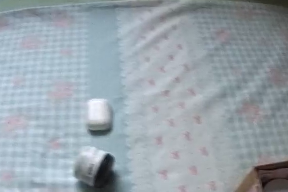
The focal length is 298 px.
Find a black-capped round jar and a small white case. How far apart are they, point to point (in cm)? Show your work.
Black-capped round jar: at (93, 167), depth ≈ 42.1 cm
Small white case: at (98, 114), depth ≈ 49.7 cm
Difference across the image ≈ 8.0 cm
Depth difference = 49.7 - 42.1 = 7.6 cm
Straight-line distance = sqrt(difference across the image^2 + depth difference^2) = sqrt(8.0^2 + 7.6^2) = 11.0 cm
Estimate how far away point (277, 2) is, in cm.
72.2
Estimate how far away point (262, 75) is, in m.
0.57
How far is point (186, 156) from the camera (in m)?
0.48
